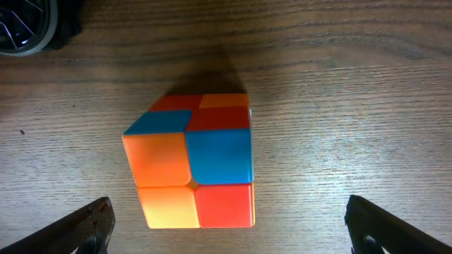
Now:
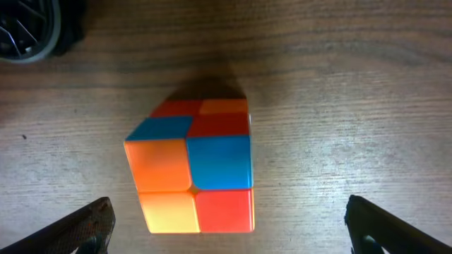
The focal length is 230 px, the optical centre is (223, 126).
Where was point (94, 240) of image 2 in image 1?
on the gripper
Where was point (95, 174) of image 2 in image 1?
[94, 170]
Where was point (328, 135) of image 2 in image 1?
[329, 131]
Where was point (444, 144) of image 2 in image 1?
[446, 139]
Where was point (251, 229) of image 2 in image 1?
[251, 225]
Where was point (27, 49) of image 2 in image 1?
[23, 43]
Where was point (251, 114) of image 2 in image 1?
[251, 109]
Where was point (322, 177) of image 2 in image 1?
[323, 173]
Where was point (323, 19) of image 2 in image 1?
[325, 11]
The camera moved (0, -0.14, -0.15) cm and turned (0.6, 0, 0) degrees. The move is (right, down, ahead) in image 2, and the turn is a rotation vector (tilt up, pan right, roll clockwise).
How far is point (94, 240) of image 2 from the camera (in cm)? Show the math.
Match in image 1: it moves with the camera, so can't triangulate
Estimated depth ≈ 8.4 cm
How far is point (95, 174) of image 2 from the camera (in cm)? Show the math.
Match in image 1: (94, 170)
Lens distortion: small
With the camera's turn undone = (94, 170) rotated by (-0.6, 0, 0) degrees = (94, 173)
Disparity in x = 94 - 95 = -1 px, too small to triangulate
Estimated depth ≈ 15.7 cm
